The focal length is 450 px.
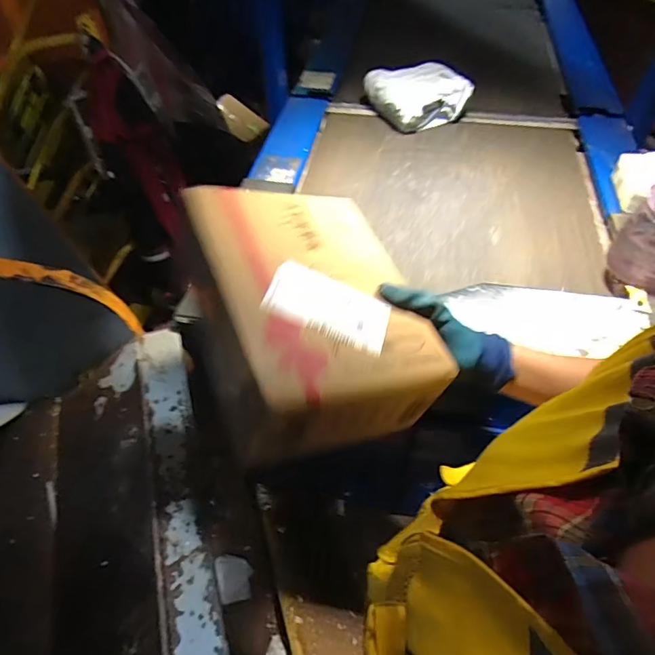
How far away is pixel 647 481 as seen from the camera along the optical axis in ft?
0.67

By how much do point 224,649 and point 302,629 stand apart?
2.659 ft

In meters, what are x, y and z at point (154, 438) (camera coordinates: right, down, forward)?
(-0.244, 0.157, 0.641)

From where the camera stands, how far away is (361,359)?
44.5 centimetres

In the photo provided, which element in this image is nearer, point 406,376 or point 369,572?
point 406,376

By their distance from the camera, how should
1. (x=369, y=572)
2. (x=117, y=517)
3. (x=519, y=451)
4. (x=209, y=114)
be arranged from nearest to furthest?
(x=519, y=451) < (x=369, y=572) < (x=117, y=517) < (x=209, y=114)

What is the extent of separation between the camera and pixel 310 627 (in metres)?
1.17

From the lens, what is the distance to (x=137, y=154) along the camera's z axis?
4.113 ft

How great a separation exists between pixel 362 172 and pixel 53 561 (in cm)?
90.0

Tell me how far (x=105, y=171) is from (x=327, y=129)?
24.87 inches

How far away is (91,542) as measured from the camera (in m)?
0.60

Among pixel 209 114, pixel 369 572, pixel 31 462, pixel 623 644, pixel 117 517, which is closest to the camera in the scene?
pixel 623 644

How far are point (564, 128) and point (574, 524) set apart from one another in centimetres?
121.3

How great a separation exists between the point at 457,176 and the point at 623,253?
0.38 meters

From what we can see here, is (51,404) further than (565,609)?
Yes

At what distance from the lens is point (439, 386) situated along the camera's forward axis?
0.47 m

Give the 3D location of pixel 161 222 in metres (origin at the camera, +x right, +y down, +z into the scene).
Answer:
(-0.519, -0.329, 1.415)

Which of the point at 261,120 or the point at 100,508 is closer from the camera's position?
the point at 100,508

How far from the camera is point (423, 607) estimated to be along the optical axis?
293 mm

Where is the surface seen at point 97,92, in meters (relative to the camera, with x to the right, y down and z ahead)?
(-0.565, -0.578, 1.116)

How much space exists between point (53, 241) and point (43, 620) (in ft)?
3.74

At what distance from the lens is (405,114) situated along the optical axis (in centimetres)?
108.7

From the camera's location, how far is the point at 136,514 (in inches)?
23.18
